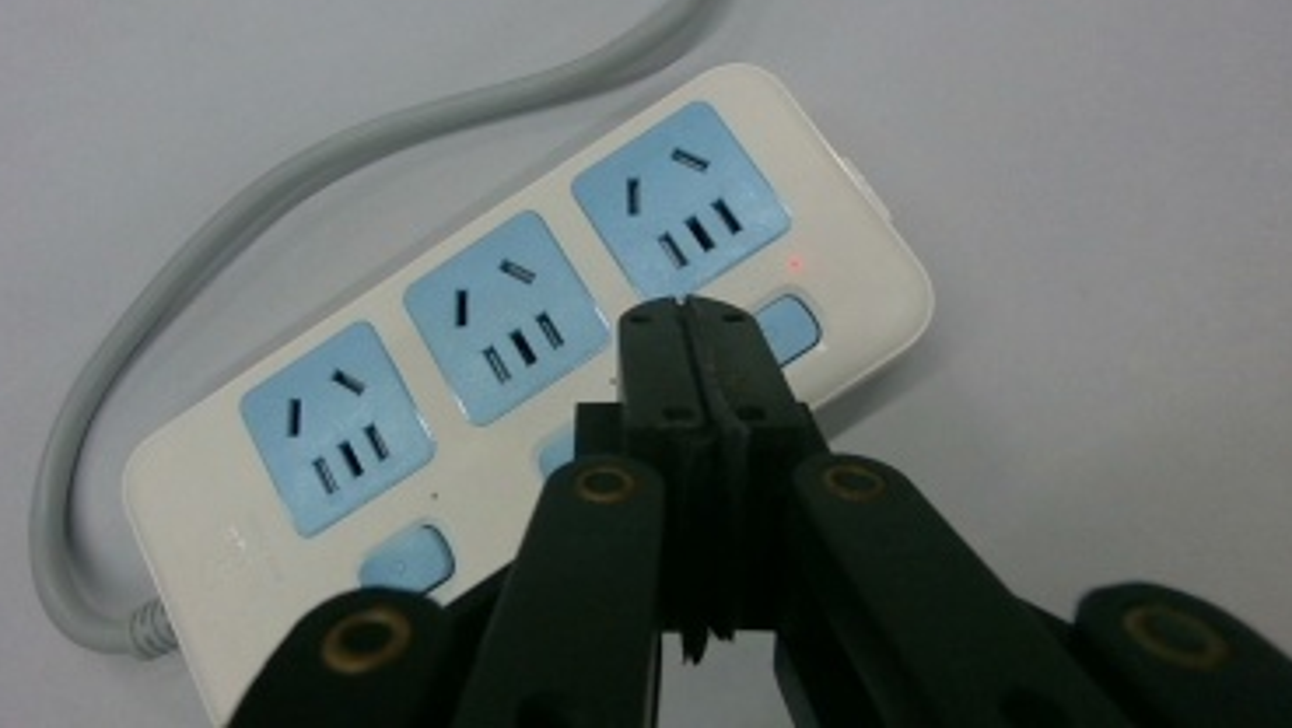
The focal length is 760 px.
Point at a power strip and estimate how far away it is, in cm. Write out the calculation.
Pixel: (376, 446)
Endpoints: (170, 603), (859, 180)
Size in pixels = sqrt((859 - 170)**2 + (603 - 180)**2) = 808 px
True size ~ 16.5 cm
Distance from the camera = focal length * true size / size in pixels = 760 * 16.5 / 808 = 15.5 cm
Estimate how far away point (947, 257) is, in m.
0.174
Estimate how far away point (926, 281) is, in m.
0.145
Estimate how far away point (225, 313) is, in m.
0.200
